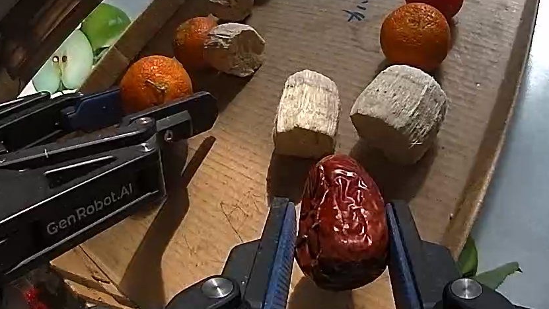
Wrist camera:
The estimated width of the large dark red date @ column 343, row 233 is 25 mm.
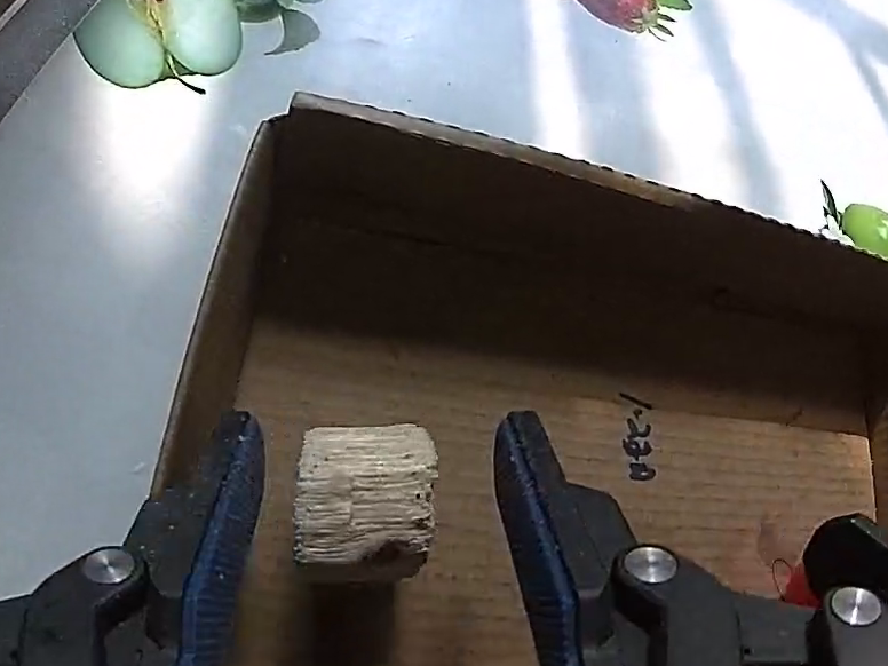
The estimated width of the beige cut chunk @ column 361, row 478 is 24 mm.
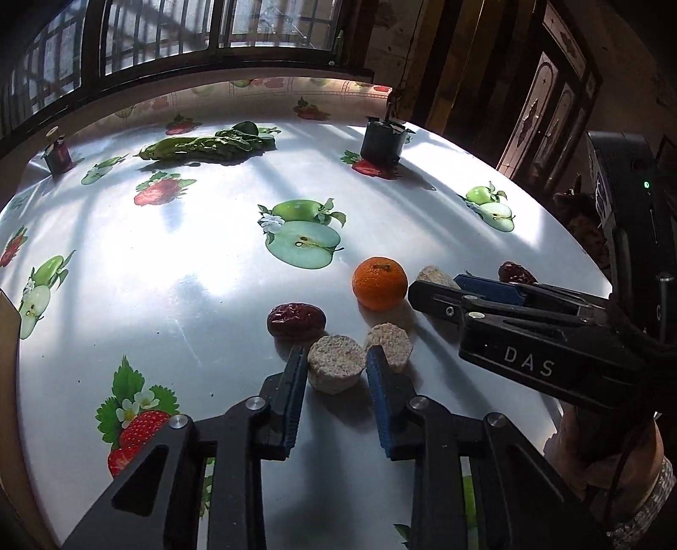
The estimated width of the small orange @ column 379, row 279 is 35 mm.
